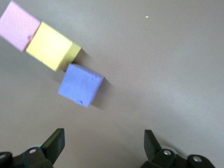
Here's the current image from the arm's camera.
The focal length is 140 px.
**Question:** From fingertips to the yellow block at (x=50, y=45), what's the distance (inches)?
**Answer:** 7.1 inches, roughly.

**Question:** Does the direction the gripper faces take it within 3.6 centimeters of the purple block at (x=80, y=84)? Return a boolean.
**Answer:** False

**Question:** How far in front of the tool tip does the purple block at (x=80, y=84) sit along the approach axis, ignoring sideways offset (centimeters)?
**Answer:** Roughly 8.7 centimeters ahead of the tips.

